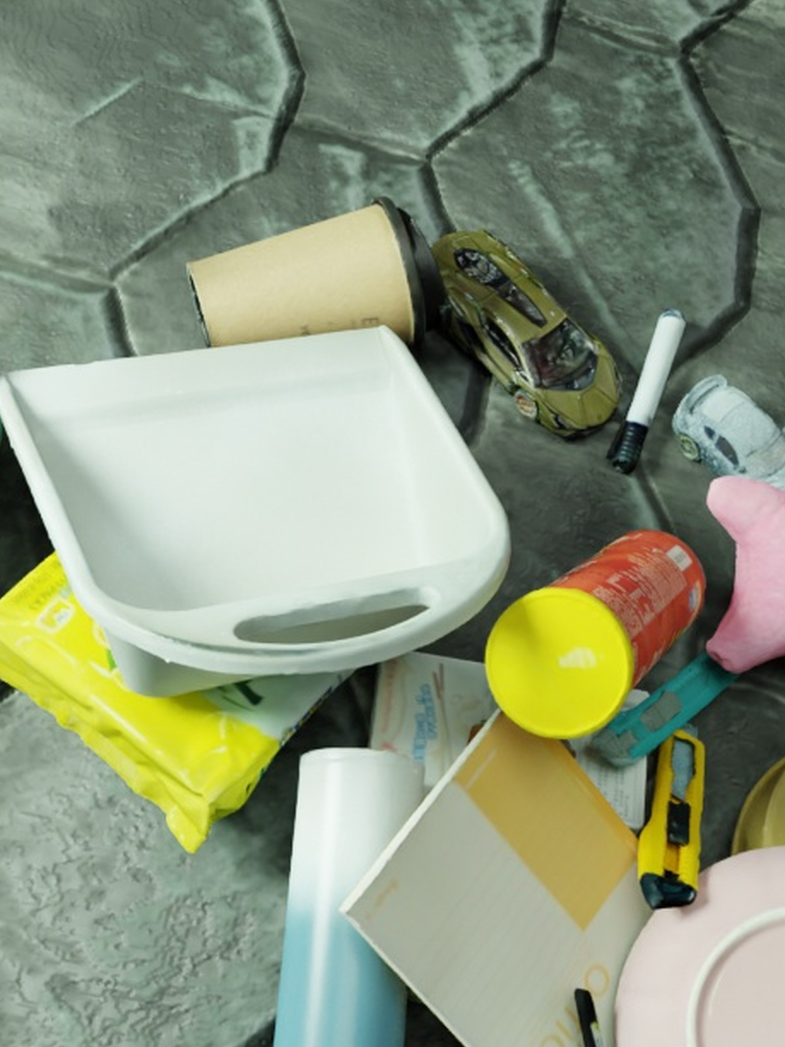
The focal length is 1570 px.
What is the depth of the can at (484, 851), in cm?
80.9
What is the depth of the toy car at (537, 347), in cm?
99.5
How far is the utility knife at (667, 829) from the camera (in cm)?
85.1
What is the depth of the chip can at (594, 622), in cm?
83.0
